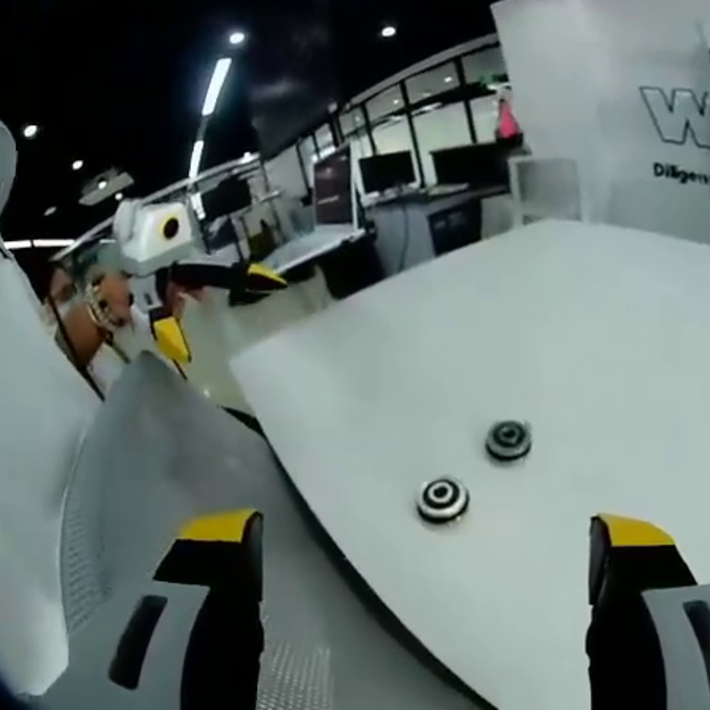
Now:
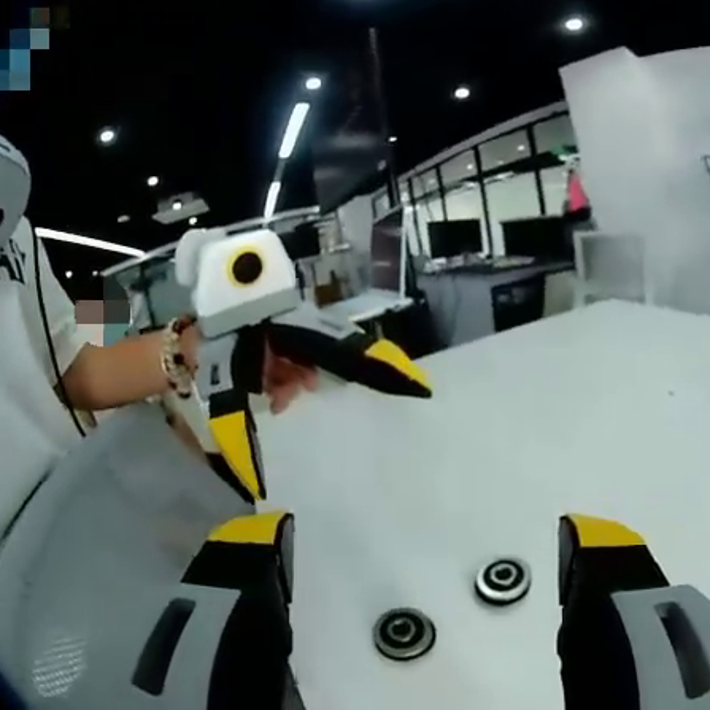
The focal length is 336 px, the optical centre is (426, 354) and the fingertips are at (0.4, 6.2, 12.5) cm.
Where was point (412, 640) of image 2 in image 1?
[450, 500]
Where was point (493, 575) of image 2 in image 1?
[501, 436]
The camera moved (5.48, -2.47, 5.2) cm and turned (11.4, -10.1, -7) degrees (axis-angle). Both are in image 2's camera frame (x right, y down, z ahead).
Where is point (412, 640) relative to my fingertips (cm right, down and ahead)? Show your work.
Match in image 1: (450, 500)
Lens distortion: too large to triangulate
Estimated depth: about 16.3 cm
Right of the camera: about -0.9 cm
Down from the camera: about 19.0 cm
From the fingertips = (right, down, depth) - fingertips = (-0.9, 19.0, 16.3) - (0.4, 6.2, 12.5) = (-1.3, 12.8, 3.8) cm
Between the fingers? no
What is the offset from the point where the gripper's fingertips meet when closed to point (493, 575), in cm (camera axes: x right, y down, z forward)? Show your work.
Match in image 1: (501, 436)
Lens distortion: too large to triangulate
Estimated depth: about 20.8 cm
Right of the camera: about 5.0 cm
Down from the camera: about 16.5 cm
From the fingertips = (right, down, depth) - fingertips = (5.0, 16.5, 20.8) - (0.4, 6.2, 12.5) = (4.6, 10.3, 8.3) cm
Between the fingers? no
